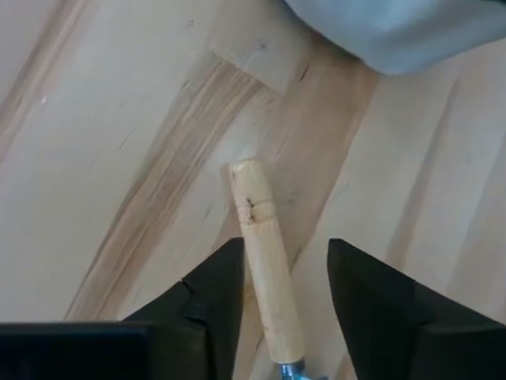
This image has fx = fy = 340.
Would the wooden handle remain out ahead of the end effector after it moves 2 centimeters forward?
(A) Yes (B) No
(A) Yes
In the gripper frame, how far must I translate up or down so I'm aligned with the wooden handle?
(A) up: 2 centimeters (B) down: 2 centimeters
(B) down: 2 centimeters
